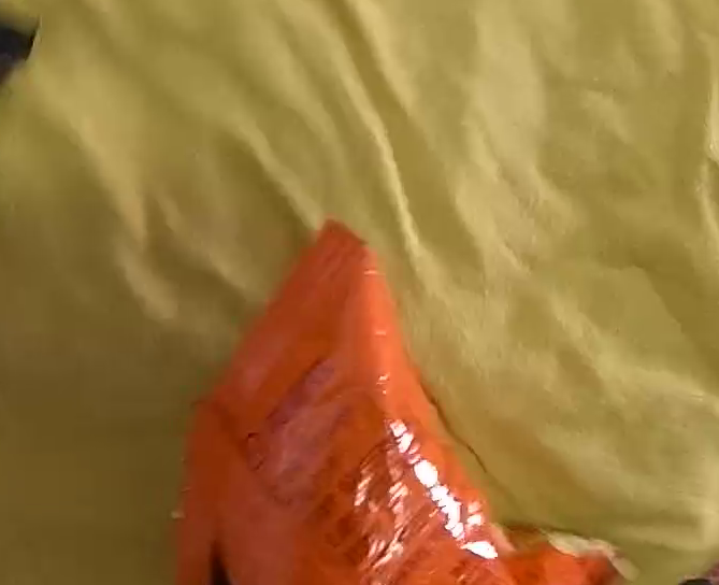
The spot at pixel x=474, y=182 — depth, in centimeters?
Roughly 10.6 cm.

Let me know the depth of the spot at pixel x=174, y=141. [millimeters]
Roughly 99 mm.

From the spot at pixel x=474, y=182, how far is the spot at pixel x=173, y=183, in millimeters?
Roughly 48 mm.

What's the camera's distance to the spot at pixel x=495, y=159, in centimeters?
Roughly 10.5 cm.

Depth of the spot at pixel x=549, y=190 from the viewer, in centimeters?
Roughly 10.7 cm.

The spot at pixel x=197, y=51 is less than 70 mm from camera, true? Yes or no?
No.

